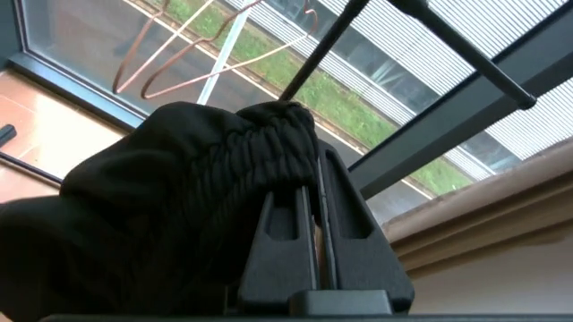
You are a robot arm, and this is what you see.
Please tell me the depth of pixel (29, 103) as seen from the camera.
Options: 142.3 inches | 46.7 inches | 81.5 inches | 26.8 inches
46.7 inches
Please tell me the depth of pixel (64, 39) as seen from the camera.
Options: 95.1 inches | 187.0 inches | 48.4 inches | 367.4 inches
48.4 inches
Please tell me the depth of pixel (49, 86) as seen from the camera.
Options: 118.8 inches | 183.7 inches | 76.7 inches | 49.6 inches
49.6 inches
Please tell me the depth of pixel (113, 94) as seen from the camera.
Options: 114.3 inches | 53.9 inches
53.9 inches
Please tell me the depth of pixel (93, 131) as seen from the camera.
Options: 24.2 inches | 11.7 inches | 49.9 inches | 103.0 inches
49.9 inches
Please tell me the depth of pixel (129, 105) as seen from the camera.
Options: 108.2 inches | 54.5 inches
54.5 inches
